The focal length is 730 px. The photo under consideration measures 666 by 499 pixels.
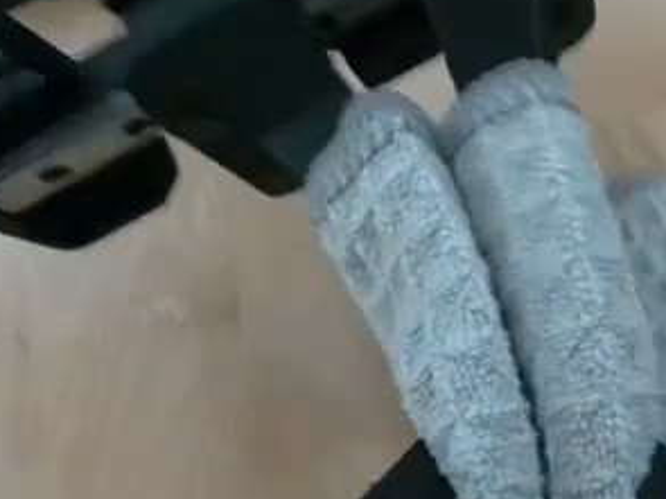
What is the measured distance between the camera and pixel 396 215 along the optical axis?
0.10 meters

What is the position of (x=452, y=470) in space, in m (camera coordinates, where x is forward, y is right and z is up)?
(0.074, 0.013, -0.023)

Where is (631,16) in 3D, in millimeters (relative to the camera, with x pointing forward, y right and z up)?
(237, 100, 78)

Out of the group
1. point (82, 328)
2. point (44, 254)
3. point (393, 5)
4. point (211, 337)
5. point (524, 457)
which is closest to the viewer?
point (524, 457)

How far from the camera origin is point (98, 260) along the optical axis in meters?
0.25

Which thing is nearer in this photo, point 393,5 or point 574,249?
point 574,249

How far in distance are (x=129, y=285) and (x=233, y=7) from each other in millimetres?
133

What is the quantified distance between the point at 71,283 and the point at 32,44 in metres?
0.12

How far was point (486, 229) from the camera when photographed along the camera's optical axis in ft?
0.31

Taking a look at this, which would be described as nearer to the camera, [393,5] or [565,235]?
[565,235]

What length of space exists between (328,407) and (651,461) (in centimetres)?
10.1

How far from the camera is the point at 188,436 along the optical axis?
0.588 feet

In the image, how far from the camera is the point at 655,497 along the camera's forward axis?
0.220ft

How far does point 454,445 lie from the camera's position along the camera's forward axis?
0.252 ft

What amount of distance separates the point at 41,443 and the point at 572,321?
0.520 ft

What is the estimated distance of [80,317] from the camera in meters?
0.23

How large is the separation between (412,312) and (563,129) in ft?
0.11

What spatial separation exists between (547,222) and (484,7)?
0.04 metres

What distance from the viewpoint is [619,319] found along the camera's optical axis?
0.08 metres

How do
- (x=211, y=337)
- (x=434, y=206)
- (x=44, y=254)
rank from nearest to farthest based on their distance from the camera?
(x=434, y=206) < (x=211, y=337) < (x=44, y=254)

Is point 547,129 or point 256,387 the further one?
point 256,387

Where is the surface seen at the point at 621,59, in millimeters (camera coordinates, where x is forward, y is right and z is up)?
(222, 91, 60)

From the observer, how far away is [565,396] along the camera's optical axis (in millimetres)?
78
